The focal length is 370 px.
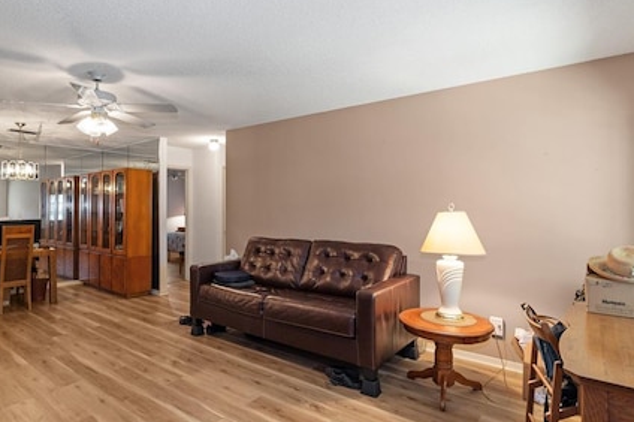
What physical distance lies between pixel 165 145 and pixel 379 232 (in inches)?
141

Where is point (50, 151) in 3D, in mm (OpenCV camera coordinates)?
(-4817, -1065, 6171)

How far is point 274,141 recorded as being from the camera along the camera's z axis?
463 cm

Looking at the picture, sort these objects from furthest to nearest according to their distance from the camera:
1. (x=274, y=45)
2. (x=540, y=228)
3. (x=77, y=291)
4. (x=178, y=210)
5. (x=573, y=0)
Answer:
(x=178, y=210) > (x=77, y=291) > (x=540, y=228) > (x=274, y=45) > (x=573, y=0)

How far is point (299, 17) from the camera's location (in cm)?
214

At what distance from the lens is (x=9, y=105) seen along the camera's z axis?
3403 mm

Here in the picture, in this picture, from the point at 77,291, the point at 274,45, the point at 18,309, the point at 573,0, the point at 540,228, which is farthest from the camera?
the point at 77,291

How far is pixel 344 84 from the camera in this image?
3.33 metres

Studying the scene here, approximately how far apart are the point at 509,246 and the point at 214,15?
279cm

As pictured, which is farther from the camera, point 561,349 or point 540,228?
point 540,228

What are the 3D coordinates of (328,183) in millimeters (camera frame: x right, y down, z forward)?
(98, -306, 4168)

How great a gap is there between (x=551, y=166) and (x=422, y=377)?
187cm

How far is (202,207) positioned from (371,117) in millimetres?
3719

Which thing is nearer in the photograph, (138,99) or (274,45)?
(274,45)

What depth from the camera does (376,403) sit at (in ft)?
8.35

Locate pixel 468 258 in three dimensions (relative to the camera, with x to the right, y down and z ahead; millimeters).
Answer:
(1284, 409, 3383)

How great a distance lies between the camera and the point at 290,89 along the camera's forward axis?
343 centimetres

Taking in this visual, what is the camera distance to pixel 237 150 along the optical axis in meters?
5.03

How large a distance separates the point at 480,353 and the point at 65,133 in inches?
225

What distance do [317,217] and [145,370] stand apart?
2.31 m

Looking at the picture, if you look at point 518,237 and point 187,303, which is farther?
point 187,303

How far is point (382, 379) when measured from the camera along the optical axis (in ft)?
9.57

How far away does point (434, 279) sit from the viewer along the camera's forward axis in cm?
358
